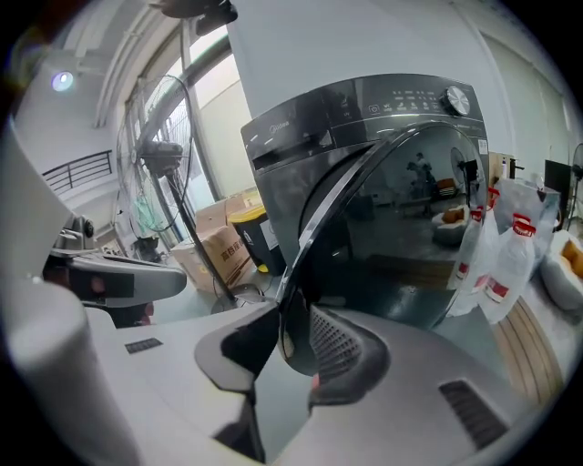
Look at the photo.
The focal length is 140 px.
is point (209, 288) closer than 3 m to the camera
yes
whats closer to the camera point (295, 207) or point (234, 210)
Point (295, 207) is in front.
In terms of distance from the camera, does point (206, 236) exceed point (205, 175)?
no
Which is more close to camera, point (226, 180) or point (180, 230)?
Point (226, 180), I think.
